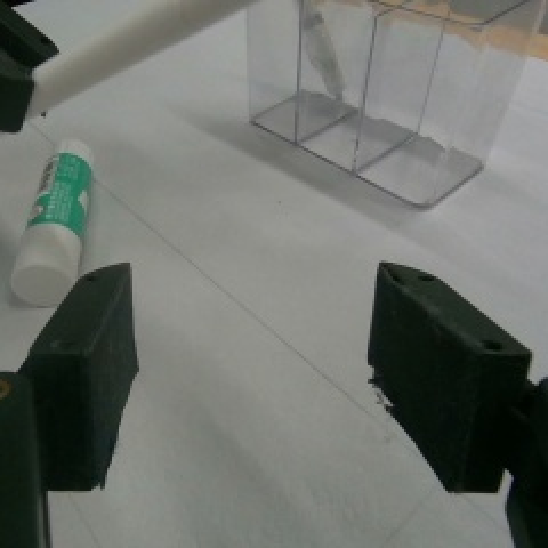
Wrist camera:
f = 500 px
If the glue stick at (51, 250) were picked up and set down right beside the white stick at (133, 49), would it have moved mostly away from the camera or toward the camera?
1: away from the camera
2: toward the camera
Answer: 2
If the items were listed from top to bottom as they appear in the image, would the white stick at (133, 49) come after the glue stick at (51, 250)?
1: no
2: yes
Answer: 1
